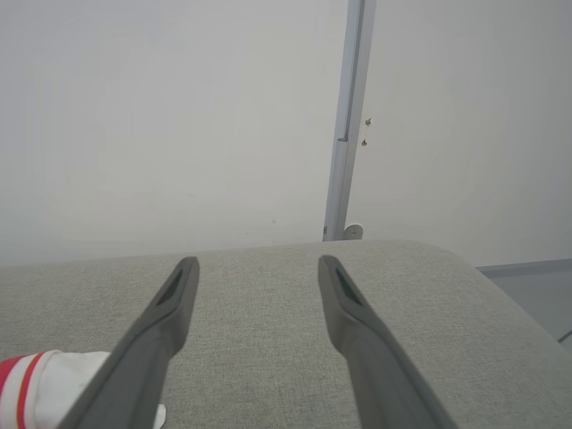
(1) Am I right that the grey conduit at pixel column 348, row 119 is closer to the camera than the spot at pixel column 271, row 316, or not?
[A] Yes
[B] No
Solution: [B]
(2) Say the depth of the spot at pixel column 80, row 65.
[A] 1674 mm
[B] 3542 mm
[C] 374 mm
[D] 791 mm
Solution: [C]
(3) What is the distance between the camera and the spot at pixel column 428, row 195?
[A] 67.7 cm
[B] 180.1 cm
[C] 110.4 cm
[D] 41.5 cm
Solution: [A]
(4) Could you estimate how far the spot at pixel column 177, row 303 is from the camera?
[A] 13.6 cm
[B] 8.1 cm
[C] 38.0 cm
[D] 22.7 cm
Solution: [B]
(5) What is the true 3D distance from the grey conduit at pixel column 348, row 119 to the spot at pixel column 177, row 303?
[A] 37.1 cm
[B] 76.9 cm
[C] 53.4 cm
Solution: [C]
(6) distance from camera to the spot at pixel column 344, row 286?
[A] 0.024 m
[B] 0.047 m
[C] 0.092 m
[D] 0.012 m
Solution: [C]
